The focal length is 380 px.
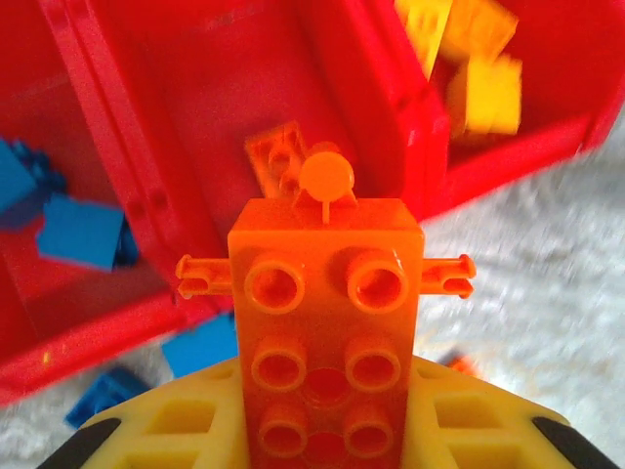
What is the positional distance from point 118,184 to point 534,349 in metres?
0.259

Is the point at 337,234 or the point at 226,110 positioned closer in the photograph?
the point at 337,234

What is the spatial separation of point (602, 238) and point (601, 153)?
0.190 ft

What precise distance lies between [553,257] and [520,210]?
3.8 centimetres

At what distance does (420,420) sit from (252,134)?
0.678 feet

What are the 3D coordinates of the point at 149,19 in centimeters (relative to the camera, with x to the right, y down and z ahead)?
(-9.2, -11.9, 20.9)

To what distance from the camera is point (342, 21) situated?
0.180 metres

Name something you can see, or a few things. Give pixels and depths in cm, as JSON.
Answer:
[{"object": "red bins", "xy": [194, 68], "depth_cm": 23.7}]

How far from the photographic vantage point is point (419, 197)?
19.4cm

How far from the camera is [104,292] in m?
0.226

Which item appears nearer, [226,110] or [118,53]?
[118,53]

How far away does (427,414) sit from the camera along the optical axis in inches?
2.47

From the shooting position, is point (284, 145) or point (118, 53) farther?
point (284, 145)

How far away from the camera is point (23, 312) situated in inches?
8.58

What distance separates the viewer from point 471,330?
245 mm

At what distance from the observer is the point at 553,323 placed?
0.249 metres

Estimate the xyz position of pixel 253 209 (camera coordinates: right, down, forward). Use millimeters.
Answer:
(-12, -5, 70)

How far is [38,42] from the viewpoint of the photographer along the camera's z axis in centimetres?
21.8
